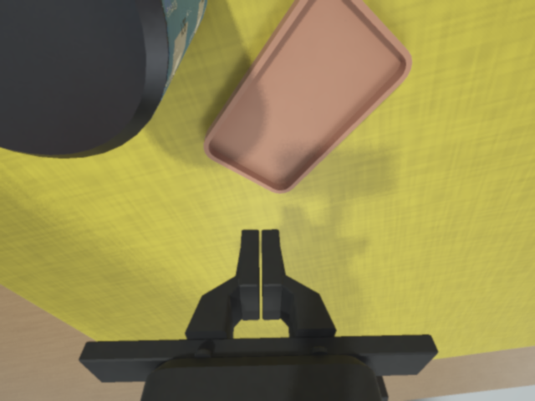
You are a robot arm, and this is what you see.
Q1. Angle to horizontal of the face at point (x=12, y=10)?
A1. 0°

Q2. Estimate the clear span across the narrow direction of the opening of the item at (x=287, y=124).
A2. 7.0 cm

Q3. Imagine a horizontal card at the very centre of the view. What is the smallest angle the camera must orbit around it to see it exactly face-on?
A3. 43°

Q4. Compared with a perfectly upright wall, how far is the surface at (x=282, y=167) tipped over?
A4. 90°

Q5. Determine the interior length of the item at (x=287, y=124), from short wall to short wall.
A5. 11.9 cm

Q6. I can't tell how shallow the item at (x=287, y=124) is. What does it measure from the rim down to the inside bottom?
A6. 0.8 cm

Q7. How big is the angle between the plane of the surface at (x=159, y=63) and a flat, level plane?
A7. 45°

